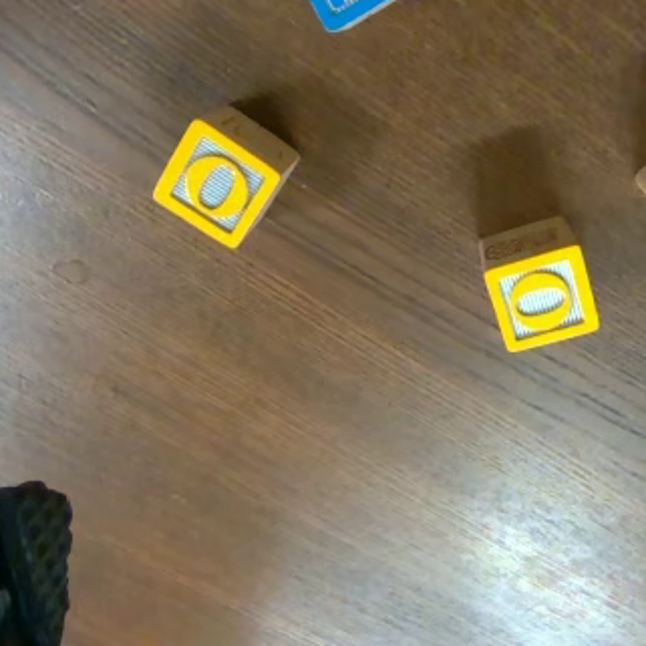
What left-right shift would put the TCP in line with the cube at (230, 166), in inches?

left by 1.8 in

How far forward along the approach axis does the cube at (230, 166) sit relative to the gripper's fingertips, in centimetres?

11.9 cm

